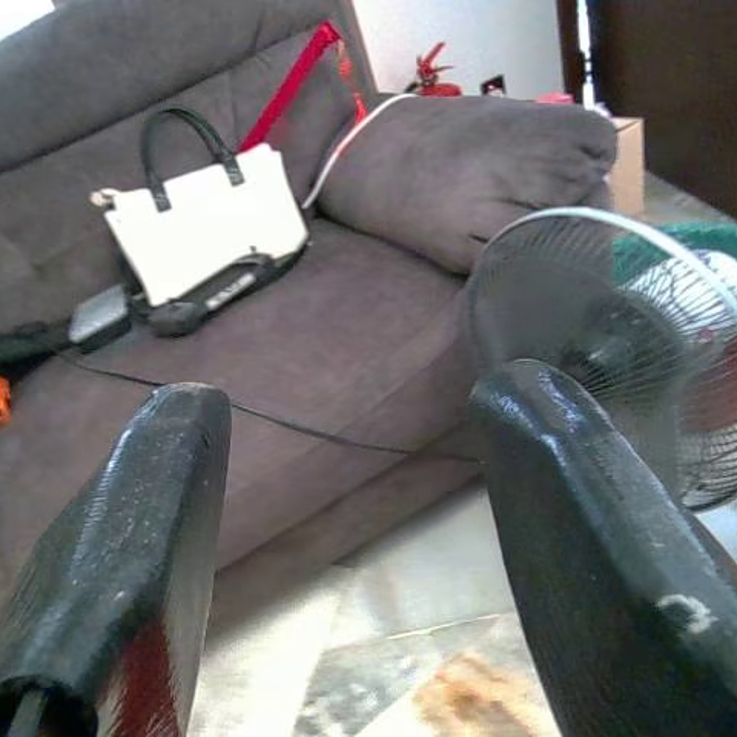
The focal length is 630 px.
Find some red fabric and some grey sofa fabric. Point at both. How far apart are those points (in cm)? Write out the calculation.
Red fabric: at (324, 37), depth ≈ 104.9 cm
Grey sofa fabric: at (409, 185), depth ≈ 88.1 cm
Offset in the image plane ≈ 31.9 cm
Depth offset = 104.9 − 88.1 = 16.8 cm
Total distance = √(offset in the image plane² + depth offset²) = √(31.9² + 16.8²) = 36.1 cm
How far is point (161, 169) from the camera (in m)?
1.056
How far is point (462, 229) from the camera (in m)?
0.774
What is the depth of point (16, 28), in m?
1.078
